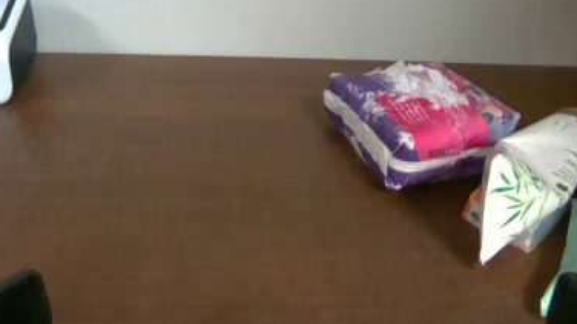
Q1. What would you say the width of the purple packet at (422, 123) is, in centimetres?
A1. approx. 13.6 centimetres

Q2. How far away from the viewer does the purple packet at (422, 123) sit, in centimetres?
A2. approx. 38.5 centimetres

